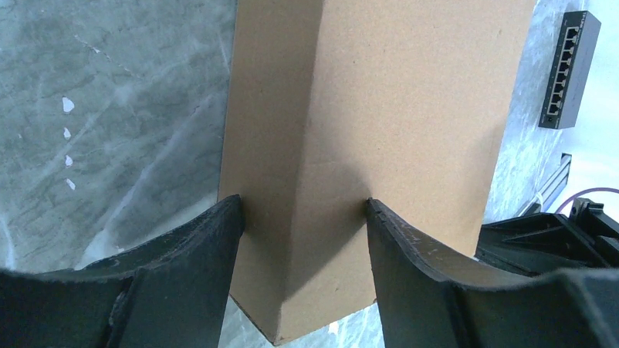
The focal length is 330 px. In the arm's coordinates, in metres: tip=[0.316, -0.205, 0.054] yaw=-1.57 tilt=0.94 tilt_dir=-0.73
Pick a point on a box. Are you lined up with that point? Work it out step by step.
Box: at (377, 59)
Where the gripper would land if lowered straight down: (304, 204)
Error right in the image ≈ 0.019 m
Error up in the image ≈ 0.062 m
Image right, in the arm's axes = (cos(yaw), sin(yaw)) = (cos(-1.57), sin(-1.57)) = (0.001, -1.000)
Image up, in the arm's axes = (-sin(yaw), cos(yaw)) = (1.000, 0.001)
Move = error right · image right + error up · image up = 0.019 · (0.001, -1.000) + 0.062 · (1.000, 0.001) = (0.062, -0.019) m
Goal = tip + move = (0.316, -0.205) + (0.062, -0.019) = (0.378, -0.224) m
Length of the move = √(0.062² + (-0.019)²) = 0.065 m
Lined up (within 0.02 m)? 0.065 ≥ 0.02, so no
